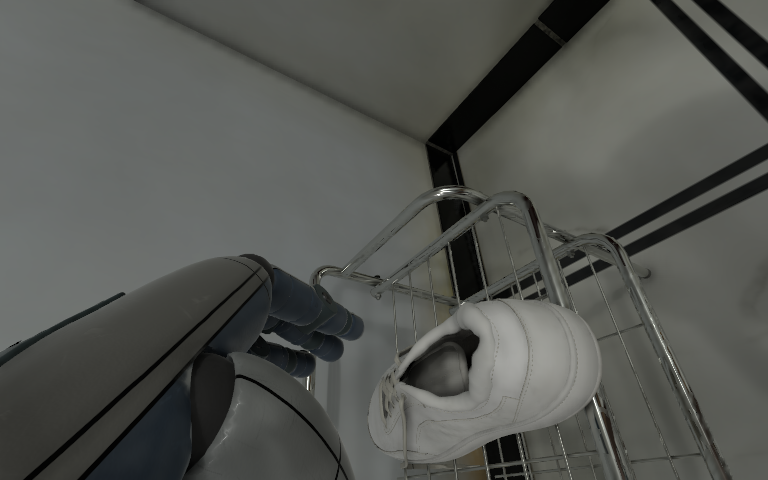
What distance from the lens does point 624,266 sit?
43.7 cm

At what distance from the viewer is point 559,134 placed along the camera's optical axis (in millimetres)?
851

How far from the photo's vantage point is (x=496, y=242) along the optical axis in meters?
0.92

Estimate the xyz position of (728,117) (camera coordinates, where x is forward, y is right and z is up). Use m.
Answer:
(0.585, 0.520, 0.185)

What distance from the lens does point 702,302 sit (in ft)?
1.80

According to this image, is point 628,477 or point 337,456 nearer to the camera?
point 337,456

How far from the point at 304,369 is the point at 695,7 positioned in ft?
2.91

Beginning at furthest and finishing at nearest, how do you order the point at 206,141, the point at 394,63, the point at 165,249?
the point at 394,63 → the point at 206,141 → the point at 165,249

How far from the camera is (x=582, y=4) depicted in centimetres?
83.7

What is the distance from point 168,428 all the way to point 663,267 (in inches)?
28.24

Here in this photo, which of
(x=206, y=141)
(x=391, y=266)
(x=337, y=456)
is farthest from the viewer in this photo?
(x=391, y=266)

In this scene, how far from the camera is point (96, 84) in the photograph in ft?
2.09

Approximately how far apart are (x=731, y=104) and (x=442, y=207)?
1.881 feet

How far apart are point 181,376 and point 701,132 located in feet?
2.58

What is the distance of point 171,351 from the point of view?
70mm

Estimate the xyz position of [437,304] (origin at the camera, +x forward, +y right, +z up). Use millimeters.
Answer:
(810, 112, -135)

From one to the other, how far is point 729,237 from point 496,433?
0.49 meters

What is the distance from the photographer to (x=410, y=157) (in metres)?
1.06

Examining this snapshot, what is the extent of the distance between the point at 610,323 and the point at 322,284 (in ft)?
1.61

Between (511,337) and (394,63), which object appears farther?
(394,63)

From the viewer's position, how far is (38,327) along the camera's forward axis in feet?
1.42

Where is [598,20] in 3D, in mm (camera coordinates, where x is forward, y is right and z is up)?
(847, 469, 480)

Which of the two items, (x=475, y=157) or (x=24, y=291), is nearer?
(x=24, y=291)
